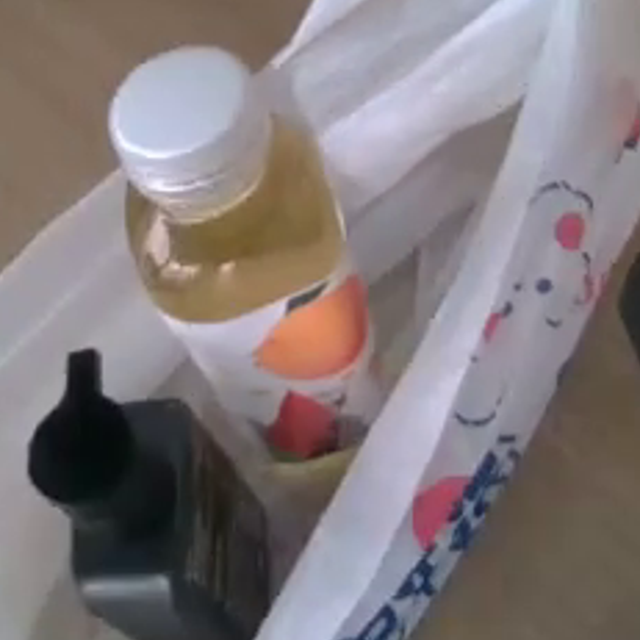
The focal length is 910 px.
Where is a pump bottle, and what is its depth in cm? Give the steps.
Position in the image: (148, 522)
Opposite edges: (97, 616), (202, 423)
Span in pixels = sqrt((202 - 97)^2 + (616 - 423)^2) = 220 px
Physical span: about 6.4 cm
Depth = focal length * physical span / span in pixels = 910 * 6.4 / 220 = 26.5 cm
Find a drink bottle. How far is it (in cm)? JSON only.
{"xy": [234, 231], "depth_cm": 23.9}
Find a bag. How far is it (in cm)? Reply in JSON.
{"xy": [497, 439], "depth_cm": 27.6}
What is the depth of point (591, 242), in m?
0.281
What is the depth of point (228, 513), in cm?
28.8
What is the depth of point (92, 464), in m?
0.233
